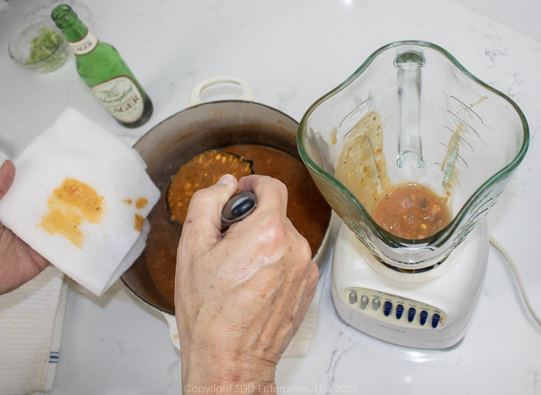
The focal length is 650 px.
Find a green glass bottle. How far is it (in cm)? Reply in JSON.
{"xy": [103, 71], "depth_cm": 84.1}
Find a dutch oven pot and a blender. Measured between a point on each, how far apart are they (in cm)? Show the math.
Dutch oven pot: pixel (201, 139), depth ≈ 87.4 cm
Blender: pixel (422, 153), depth ≈ 73.0 cm
Difference across the image ≈ 26.4 cm
Depth difference = 87.4 - 73.0 = 14.4 cm
Total distance = sqrt(difference across the image^2 + depth difference^2) = sqrt(26.4^2 + 14.4^2) = 30.1 cm
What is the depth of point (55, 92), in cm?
100.7
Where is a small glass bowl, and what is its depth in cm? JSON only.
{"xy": [48, 52], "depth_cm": 99.9}
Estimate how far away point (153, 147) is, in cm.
83.7
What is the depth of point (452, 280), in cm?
67.3
